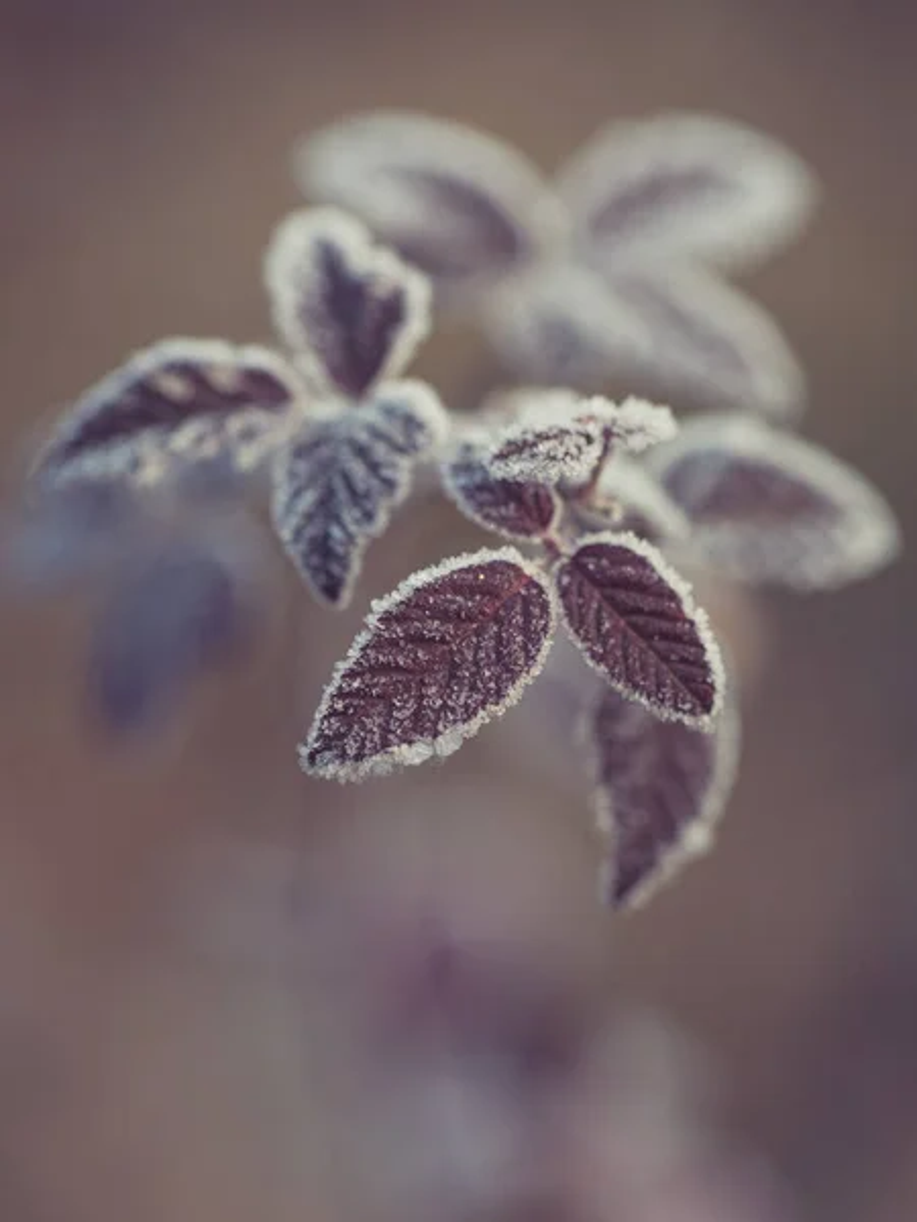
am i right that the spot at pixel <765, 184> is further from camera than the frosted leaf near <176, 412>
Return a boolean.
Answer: true
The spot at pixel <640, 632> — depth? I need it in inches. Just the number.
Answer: 6.4
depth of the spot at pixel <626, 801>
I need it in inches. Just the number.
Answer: 7.1
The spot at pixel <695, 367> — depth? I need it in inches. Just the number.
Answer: 8.6
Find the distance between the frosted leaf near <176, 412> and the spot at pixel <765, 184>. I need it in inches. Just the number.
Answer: 3.2
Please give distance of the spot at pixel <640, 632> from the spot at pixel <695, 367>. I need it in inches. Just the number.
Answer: 2.6
